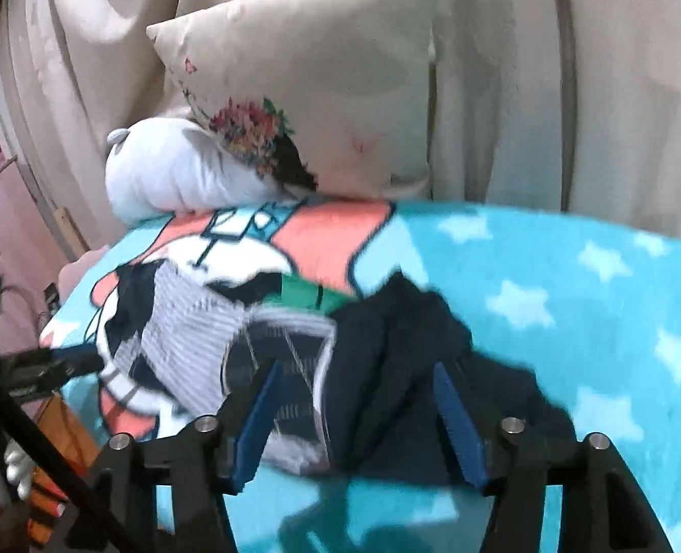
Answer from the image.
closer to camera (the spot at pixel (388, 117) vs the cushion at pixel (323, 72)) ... the cushion at pixel (323, 72)
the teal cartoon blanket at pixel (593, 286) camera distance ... 20.8cm
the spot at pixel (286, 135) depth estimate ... 31.5cm
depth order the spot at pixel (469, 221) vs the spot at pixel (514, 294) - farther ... the spot at pixel (469, 221)
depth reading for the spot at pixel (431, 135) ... 30.9cm
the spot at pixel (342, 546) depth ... 12.8cm
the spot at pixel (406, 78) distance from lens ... 24.2cm
